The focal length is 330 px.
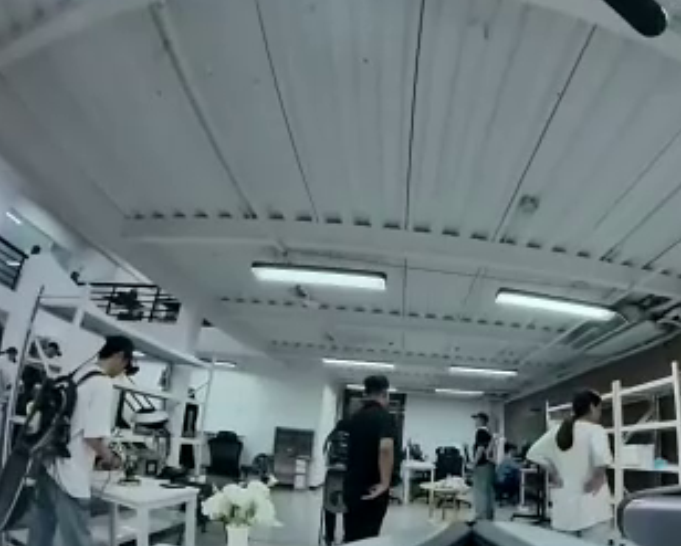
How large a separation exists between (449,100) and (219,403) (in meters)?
5.845

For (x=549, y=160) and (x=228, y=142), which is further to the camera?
(x=228, y=142)

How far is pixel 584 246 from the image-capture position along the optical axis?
2.369 meters

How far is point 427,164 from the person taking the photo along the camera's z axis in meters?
2.176

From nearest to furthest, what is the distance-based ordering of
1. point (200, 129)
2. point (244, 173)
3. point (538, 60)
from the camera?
point (538, 60), point (200, 129), point (244, 173)

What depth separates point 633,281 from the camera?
7.490 ft

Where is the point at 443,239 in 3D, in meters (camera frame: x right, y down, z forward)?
(0.824, -0.296, 2.713)

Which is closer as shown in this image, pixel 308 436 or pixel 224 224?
pixel 224 224

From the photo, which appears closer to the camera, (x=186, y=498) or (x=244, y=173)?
(x=186, y=498)

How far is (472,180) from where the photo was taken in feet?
7.155

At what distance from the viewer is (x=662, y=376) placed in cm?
254.7

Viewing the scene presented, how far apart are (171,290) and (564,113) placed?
4.190 meters

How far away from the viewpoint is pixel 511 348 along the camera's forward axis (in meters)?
4.555

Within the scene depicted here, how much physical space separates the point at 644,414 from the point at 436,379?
10.760ft

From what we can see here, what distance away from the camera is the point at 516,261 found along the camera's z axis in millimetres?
2535

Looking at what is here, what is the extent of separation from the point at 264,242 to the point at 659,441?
4700 millimetres

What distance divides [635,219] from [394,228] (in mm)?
1954

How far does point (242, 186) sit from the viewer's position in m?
2.736

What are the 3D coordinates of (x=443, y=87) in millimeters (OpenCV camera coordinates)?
(468, -1001, 1673)

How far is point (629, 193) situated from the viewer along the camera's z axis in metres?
1.757

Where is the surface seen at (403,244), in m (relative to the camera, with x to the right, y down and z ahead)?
(0.499, -0.243, 2.752)

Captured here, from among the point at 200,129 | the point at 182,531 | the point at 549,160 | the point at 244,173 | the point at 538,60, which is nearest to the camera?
the point at 538,60

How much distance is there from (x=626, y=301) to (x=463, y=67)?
3131mm
